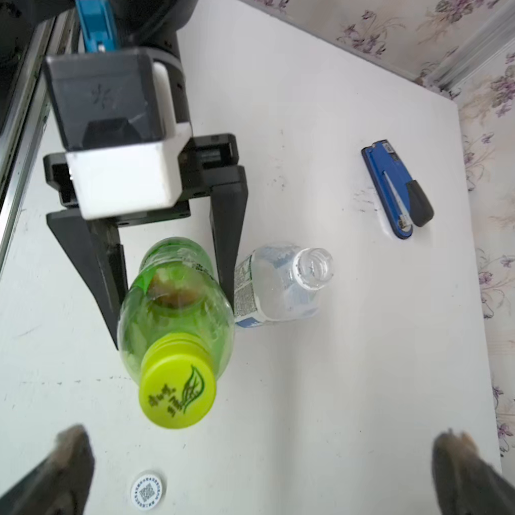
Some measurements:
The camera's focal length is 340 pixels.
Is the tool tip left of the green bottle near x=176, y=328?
no
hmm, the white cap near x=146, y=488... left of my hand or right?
left
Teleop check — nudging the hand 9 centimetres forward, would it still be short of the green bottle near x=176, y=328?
no
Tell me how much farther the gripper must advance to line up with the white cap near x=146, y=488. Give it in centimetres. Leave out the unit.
14.3
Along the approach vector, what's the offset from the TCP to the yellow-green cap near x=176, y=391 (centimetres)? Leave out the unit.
3.0
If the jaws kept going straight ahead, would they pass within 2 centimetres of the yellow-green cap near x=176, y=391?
no
